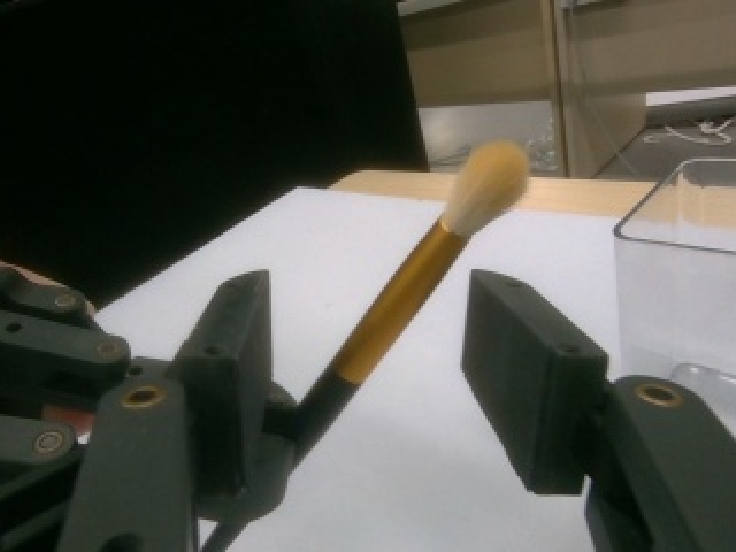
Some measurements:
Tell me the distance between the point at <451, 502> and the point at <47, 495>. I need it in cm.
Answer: 18.6
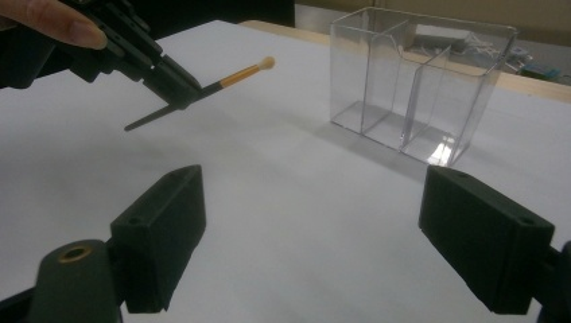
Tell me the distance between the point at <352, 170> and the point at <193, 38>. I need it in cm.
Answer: 46.6
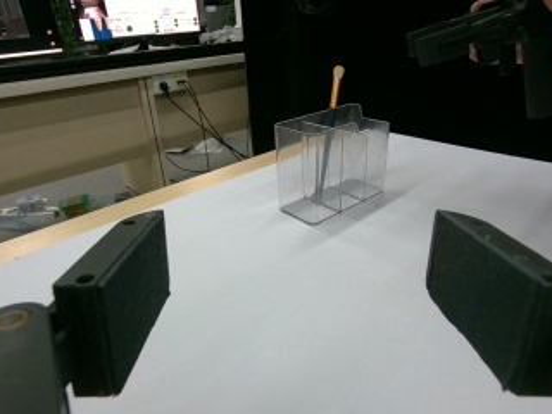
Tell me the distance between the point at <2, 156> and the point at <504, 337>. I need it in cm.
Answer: 164.1
